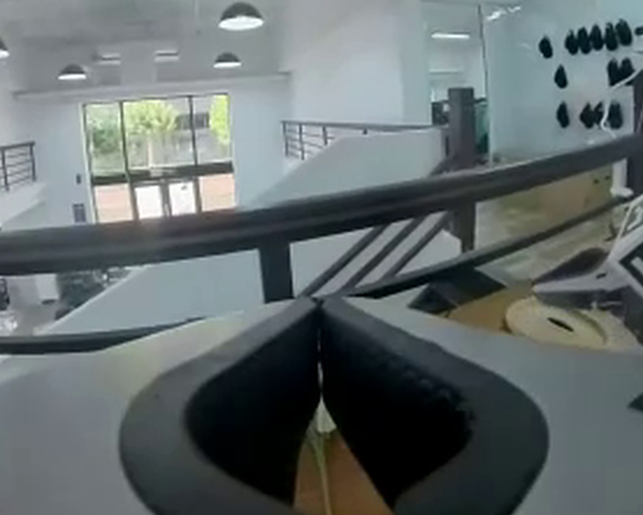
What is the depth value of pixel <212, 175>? Pixel <212, 175> appears at a camera distance of 22.9ft.
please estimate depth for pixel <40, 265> The depth of pixel <40, 265> is 1.8ft.
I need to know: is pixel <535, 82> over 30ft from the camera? no
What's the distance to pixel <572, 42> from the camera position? The range from the camera to pixel <572, 42> is 8.7ft.
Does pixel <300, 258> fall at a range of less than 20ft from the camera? yes
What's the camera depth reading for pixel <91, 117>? The range from the camera to pixel <91, 117> is 18.8ft.
